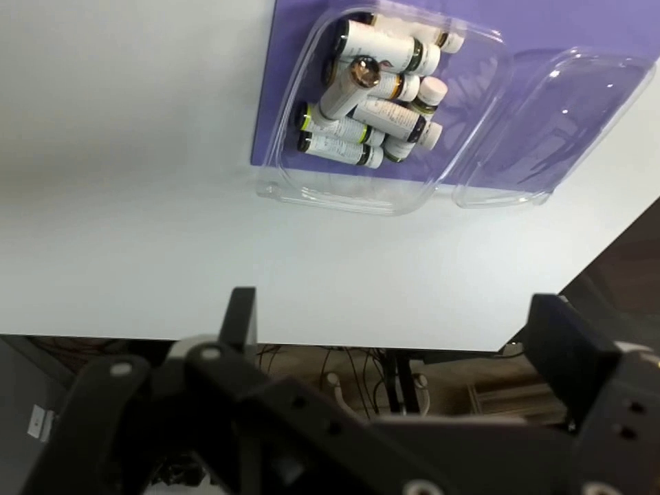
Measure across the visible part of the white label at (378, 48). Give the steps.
Physical span ≈ 5.0 cm
Endpoints: (346, 39), (411, 58)
Span in the image = √((411 − 346)² + (58 − 39)²) = 68 px
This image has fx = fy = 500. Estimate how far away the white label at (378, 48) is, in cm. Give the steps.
Distance from the camera = focal length × physical span / span in the image = 500 × 5.0 / 68 = 36.8 cm
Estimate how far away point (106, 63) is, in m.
0.39
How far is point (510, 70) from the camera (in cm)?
42.5
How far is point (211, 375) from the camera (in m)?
0.11
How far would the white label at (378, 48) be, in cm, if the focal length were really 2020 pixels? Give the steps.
Distance from the camera = focal length × physical span / span in the image = 2020 × 5.0 / 68 = 148.5 cm
